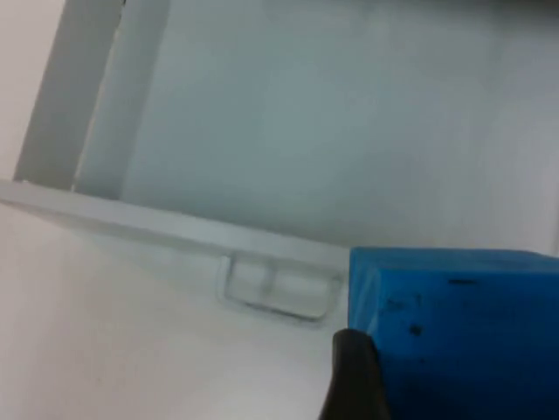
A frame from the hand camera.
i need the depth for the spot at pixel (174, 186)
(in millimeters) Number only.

356

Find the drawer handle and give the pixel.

(275, 290)

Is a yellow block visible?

no

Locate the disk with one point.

not in this picture

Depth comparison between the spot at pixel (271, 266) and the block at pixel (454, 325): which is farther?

spot at pixel (271, 266)

